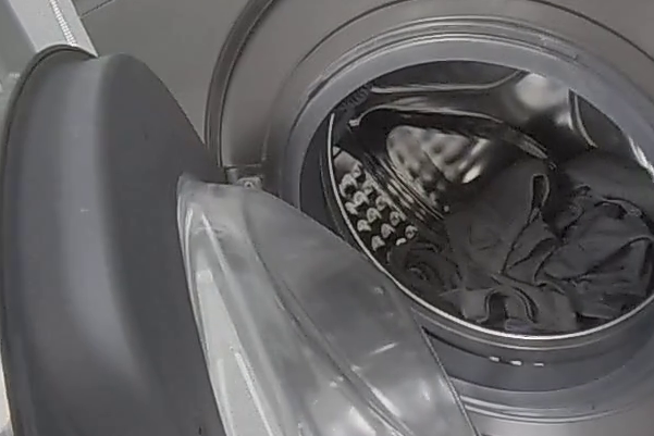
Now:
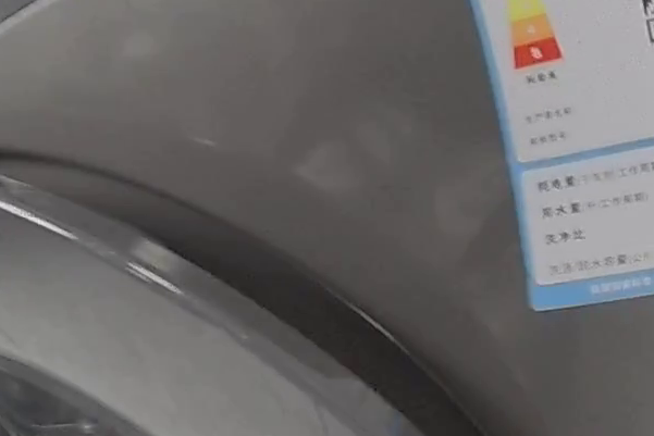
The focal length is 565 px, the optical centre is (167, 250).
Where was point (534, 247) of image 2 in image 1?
out of view
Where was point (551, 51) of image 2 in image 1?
out of view
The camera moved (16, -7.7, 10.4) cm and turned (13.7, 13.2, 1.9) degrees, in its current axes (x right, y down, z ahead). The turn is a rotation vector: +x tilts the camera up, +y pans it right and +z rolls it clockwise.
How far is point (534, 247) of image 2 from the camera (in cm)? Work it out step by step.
Match in image 1: out of view, so can't triangulate
Depth by eye ≈ 11.4 cm
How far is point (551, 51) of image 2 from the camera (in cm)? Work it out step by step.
Match in image 1: out of view, so can't triangulate
Depth by eye ≈ 9.6 cm
